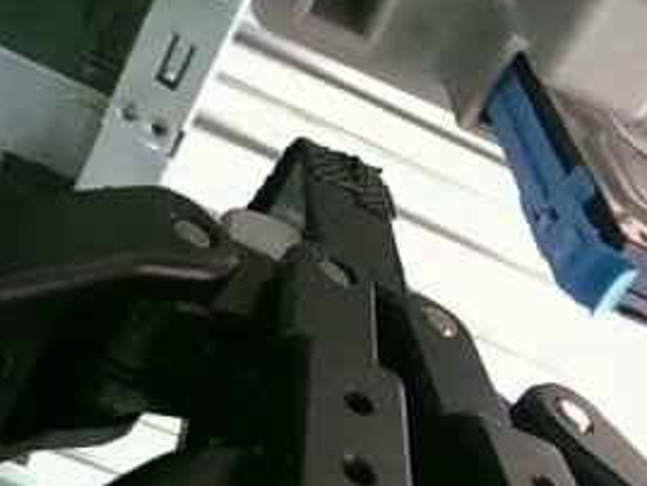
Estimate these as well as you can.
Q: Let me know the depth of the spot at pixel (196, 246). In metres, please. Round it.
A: It's about 0.11 metres away.
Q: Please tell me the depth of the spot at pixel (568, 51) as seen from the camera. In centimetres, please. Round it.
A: Estimated at 22 centimetres.
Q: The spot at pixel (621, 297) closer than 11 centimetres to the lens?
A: no
